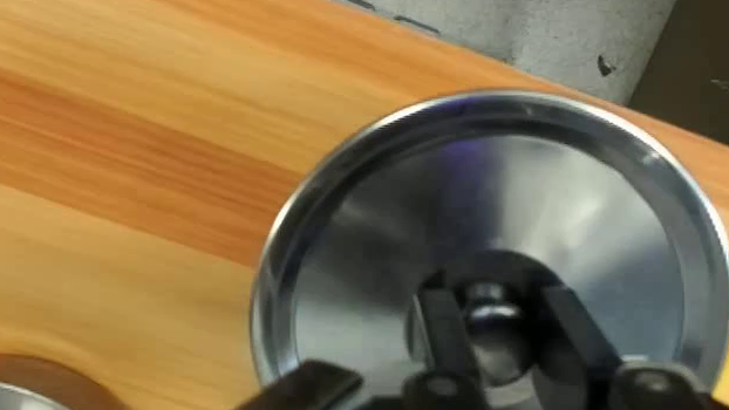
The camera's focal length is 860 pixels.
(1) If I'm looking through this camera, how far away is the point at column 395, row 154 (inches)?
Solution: 7
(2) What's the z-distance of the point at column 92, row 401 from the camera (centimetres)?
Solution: 24
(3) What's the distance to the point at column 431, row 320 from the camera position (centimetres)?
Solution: 16
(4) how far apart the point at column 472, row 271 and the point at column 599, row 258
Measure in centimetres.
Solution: 3
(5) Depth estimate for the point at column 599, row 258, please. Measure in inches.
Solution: 7
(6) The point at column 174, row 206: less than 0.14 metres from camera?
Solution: no
